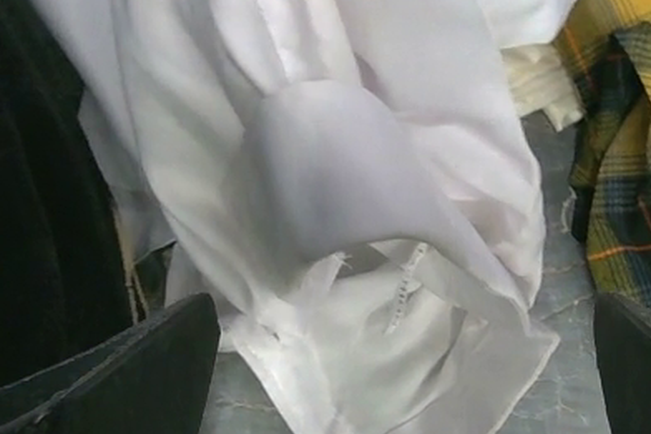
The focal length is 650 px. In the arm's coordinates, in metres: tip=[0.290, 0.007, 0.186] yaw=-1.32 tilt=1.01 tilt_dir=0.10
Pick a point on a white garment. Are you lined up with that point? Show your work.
White garment: at (286, 39)
Spot straight below the gripper: (333, 299)
Offset right in the picture: about -0.026 m
Offset up in the picture: about 0.069 m
Picture right, in the arm's axes = (cos(yaw), sin(yaw)) = (cos(-1.32), sin(-1.32)) = (0.248, -0.969)
Picture up, in the arm's axes = (-sin(yaw), cos(yaw)) = (0.969, 0.248)
Move = offset right * picture right + offset up * picture up = -0.026 * (0.248, -0.969) + 0.069 * (0.969, 0.248) = (0.060, 0.042) m
Goal = tip + move = (0.290, 0.007) + (0.060, 0.042) = (0.350, 0.049) m
Distance to move = sqrt(0.060^2 + 0.042^2) = 0.073 m
Lined up (within 0.02 m)? 0.073 >= 0.02, so no
